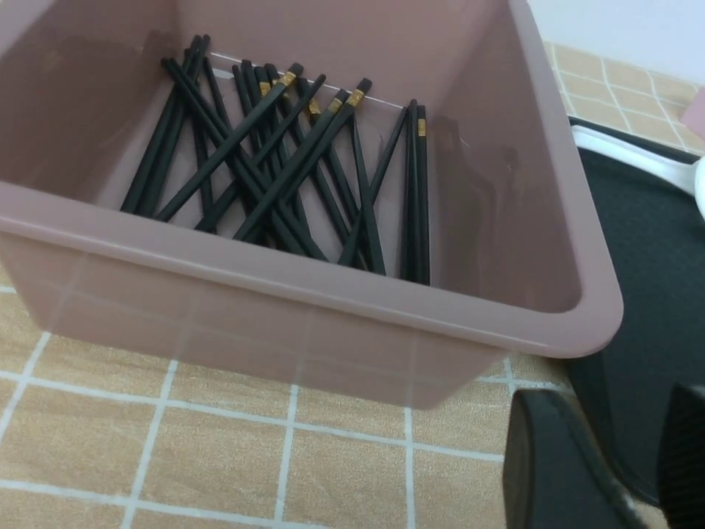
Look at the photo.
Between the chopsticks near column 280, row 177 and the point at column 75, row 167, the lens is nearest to the point at column 75, row 167.
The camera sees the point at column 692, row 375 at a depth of 31.8 centimetres.
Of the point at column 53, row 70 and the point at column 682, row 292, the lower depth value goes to the point at column 53, row 70.
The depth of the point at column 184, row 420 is 23.8 centimetres.
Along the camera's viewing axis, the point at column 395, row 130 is 41.4 centimetres out.
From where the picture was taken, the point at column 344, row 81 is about 43.6 centimetres away.
